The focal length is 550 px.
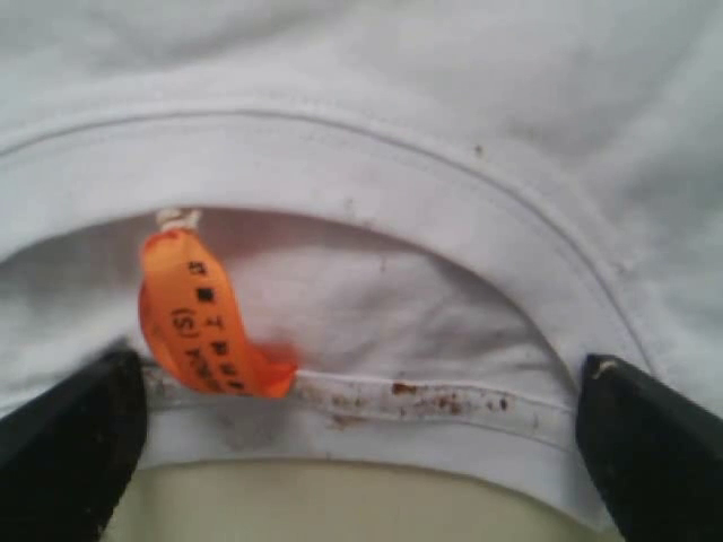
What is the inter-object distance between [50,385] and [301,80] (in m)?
0.085

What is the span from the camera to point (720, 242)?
11.6 cm

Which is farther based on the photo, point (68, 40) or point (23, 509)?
point (68, 40)

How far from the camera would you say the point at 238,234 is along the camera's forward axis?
10.9 centimetres

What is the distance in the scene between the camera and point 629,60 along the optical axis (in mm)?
108

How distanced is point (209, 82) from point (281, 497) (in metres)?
0.097

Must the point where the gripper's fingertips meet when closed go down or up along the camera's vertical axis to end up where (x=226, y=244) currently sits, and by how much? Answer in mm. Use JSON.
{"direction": "up", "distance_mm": 32}

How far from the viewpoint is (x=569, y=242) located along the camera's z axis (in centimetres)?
11.3

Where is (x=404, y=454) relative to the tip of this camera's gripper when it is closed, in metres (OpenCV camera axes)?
(0.009, 0.016, 0.008)

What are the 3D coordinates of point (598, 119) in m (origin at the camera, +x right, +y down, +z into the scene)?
(0.047, -0.025, 0.111)

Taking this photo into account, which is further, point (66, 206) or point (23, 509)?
point (66, 206)

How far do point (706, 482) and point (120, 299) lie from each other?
108 mm

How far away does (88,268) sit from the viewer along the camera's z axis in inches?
4.52

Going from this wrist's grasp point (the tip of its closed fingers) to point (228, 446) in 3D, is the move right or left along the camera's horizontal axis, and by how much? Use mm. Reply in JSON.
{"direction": "left", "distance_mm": 32}

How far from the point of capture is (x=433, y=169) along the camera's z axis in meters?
0.111

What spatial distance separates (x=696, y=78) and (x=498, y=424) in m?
0.081

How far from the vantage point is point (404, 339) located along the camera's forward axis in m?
0.115

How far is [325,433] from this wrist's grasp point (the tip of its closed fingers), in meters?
0.016

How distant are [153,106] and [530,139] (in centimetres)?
7.4

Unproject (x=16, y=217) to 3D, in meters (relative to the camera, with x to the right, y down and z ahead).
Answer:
(-0.067, -0.006, 0.110)

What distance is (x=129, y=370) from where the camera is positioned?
112mm

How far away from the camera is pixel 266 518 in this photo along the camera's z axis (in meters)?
0.137

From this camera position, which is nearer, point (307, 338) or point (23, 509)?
point (23, 509)

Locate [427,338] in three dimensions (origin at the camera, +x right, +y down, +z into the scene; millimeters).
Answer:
(14, 19, 115)

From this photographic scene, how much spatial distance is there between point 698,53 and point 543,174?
0.036 m
